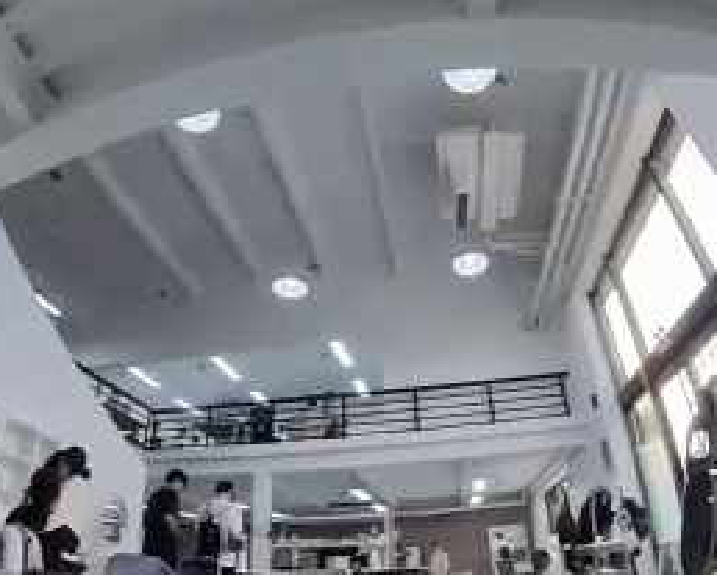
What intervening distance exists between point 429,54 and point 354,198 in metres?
5.323

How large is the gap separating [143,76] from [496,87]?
13.939 ft

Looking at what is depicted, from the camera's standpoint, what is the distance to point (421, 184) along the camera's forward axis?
612.3 centimetres

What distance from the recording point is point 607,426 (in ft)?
15.488

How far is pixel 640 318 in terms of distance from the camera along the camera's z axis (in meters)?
4.425

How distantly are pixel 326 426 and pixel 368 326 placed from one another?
1.945 meters

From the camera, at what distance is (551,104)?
468.5 centimetres

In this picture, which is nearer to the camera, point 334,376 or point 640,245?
point 640,245

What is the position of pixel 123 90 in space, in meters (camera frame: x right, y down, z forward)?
(-0.921, -0.789, 1.564)

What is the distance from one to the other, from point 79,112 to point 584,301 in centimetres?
630.4

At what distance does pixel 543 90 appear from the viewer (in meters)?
4.569

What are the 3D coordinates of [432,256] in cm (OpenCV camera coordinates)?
(125.8, -54.4, 726.0)

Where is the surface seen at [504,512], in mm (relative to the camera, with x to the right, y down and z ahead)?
(2736, 4270, 6924)

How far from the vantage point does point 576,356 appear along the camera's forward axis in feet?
19.357

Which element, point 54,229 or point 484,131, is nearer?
point 484,131

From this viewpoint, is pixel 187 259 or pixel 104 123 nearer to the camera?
pixel 104 123

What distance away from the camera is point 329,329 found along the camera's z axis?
7.768 meters

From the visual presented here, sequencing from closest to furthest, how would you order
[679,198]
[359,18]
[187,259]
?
[359,18] < [679,198] < [187,259]

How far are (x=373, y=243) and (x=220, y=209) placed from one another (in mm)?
2575

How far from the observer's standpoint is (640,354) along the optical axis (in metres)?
4.284

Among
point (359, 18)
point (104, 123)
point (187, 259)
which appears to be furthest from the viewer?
point (187, 259)

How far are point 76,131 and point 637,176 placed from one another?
503.2 centimetres

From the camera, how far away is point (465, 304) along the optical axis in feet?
24.293
